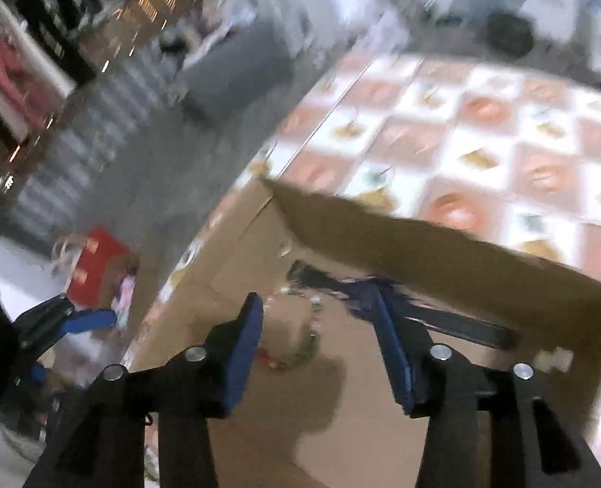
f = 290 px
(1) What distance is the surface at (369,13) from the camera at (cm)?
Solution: 126.7 centimeters
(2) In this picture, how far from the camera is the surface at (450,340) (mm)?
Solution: 217 millimeters
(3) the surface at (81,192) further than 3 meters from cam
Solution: no
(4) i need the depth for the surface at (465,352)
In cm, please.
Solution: 20.7 centimeters
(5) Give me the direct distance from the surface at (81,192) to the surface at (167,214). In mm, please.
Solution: 1335 millimeters
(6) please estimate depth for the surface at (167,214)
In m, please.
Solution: 1.299 meters
